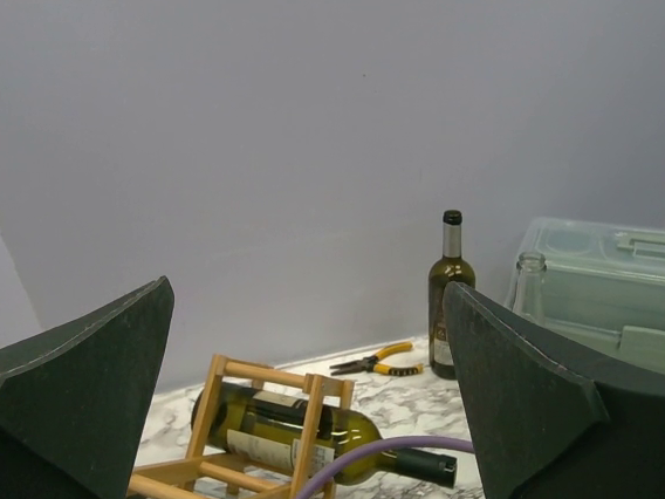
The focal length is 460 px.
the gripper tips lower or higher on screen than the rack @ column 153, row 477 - higher
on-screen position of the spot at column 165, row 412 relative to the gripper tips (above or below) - below
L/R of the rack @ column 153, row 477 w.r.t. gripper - left
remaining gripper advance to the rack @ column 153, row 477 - 1.3 centimetres
